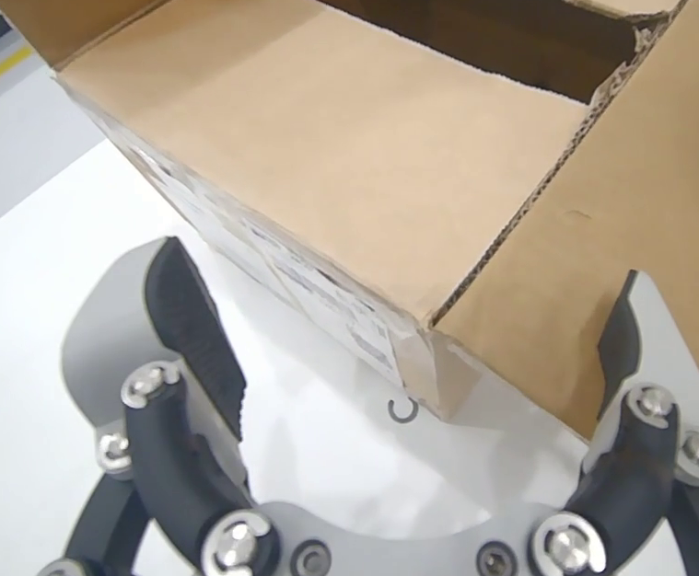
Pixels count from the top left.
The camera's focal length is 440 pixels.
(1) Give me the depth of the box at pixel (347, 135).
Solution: Roughly 17.1cm
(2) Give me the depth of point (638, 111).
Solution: Roughly 14.9cm
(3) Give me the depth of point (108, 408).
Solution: Roughly 8.9cm
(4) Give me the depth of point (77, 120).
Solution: Roughly 153.6cm
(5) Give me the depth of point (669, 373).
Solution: Roughly 8.9cm
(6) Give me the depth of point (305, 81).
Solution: Roughly 19.0cm
